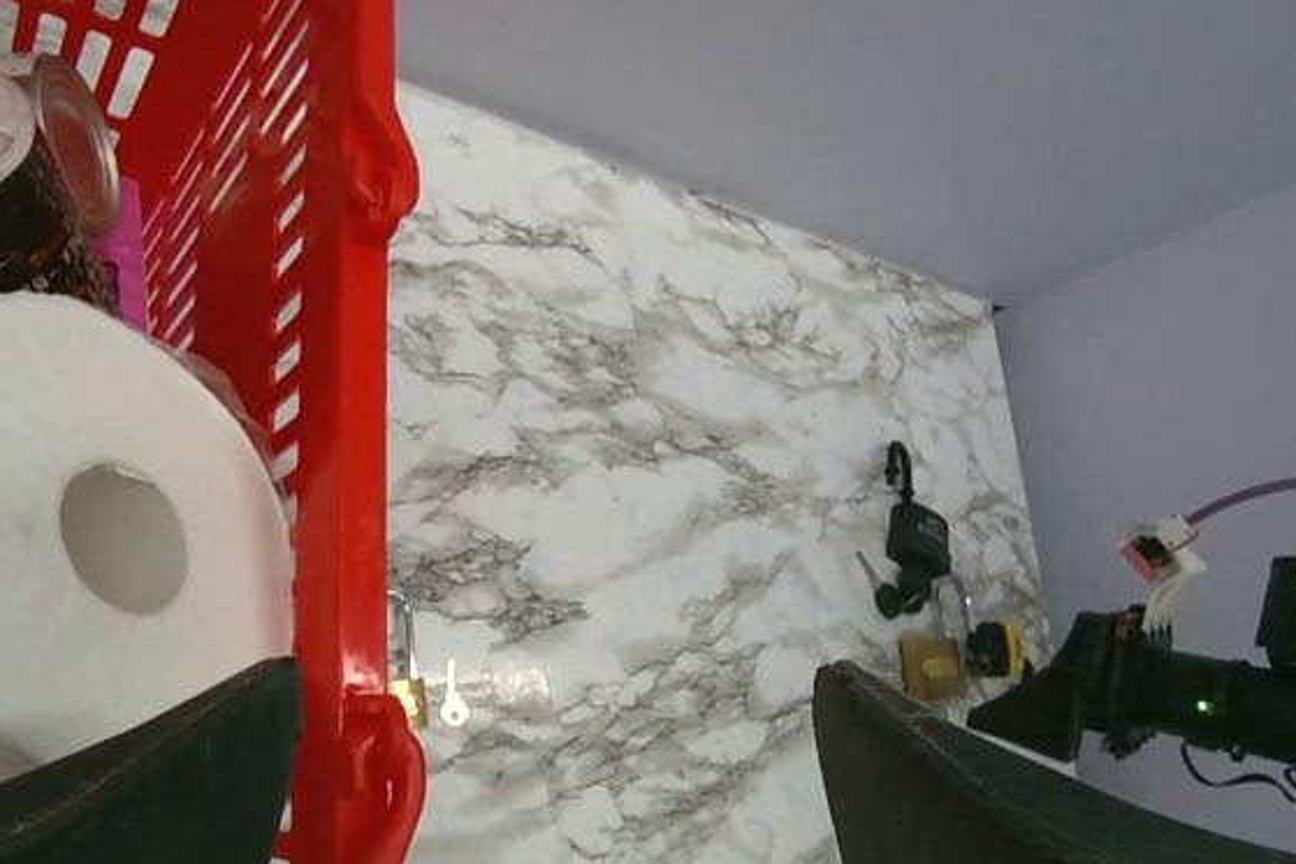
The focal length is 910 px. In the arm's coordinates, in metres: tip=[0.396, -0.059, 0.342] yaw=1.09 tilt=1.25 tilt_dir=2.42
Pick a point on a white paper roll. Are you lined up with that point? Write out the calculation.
White paper roll: at (68, 564)
Going straight down, the gripper lands at: (361, 724)
Error right in the picture ≈ -0.066 m
Error up in the picture ≈ 0.027 m
Picture right, in the arm's axes = (cos(yaw), sin(yaw)) = (cos(1.09), sin(1.09)) = (0.462, 0.887)
Picture up, in the arm's axes = (-sin(yaw), cos(yaw)) = (-0.887, 0.462)
Move = error right × picture right + error up × picture up = -0.066 × (0.462, 0.887) + 0.027 × (-0.887, 0.462) = (-0.054, -0.046) m
Target = tip + move = (0.396, -0.059) + (-0.054, -0.046) = (0.342, -0.105) m
Distance to move = √((-0.054)² + (-0.046)²) = 0.071 m
Lined up (within 0.02 m)? 0.071 ≥ 0.02, so no
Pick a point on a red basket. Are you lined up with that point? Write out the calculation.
Red basket: at (265, 144)
Going straight down, the gripper lands at: (361, 724)
Error right in the picture ≈ -0.026 m
Error up in the picture ≈ 0.193 m
Picture right, in the arm's axes = (cos(yaw), sin(yaw)) = (cos(1.09), sin(1.09)) = (0.462, 0.887)
Picture up, in the arm's axes = (-sin(yaw), cos(yaw)) = (-0.887, 0.462)
Move = error right × picture right + error up × picture up = -0.026 × (0.462, 0.887) + 0.193 × (-0.887, 0.462) = (-0.183, 0.066) m
Target = tip + move = (0.396, -0.059) + (-0.183, 0.066) = (0.213, 0.007) m
Distance to move = √((-0.183)² + 0.066²) = 0.195 m
Lined up (within 0.02 m)? 0.195 ≥ 0.02, so no
